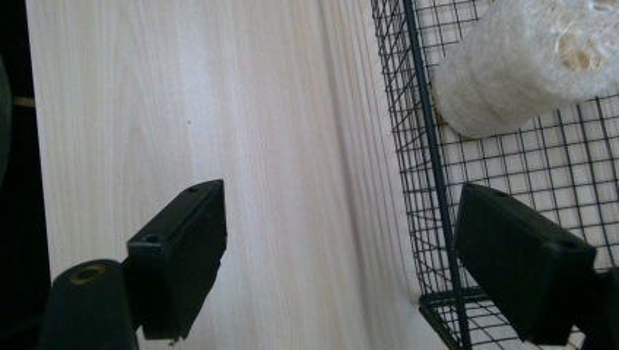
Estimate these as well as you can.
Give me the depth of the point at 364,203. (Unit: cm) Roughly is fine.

21 centimetres

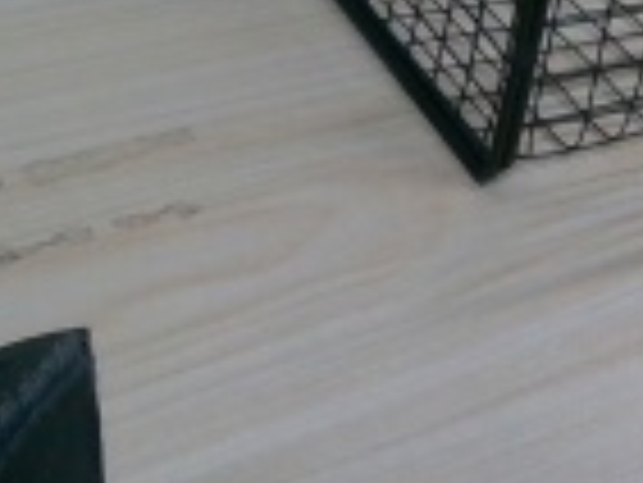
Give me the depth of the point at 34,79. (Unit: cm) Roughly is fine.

27 centimetres

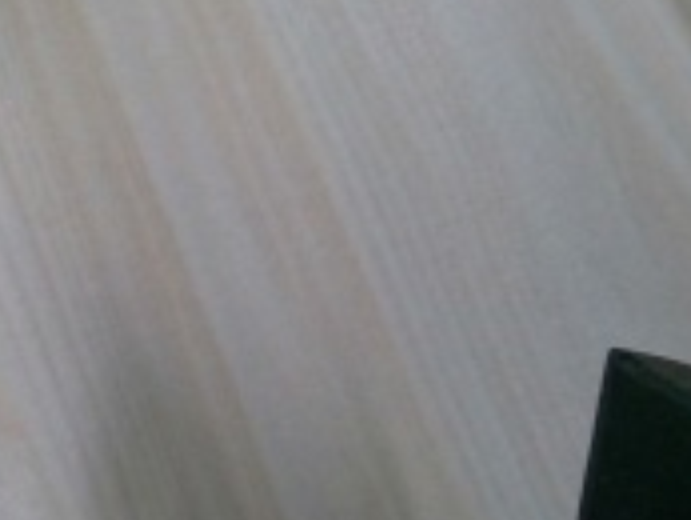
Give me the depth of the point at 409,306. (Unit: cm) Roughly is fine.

15 centimetres

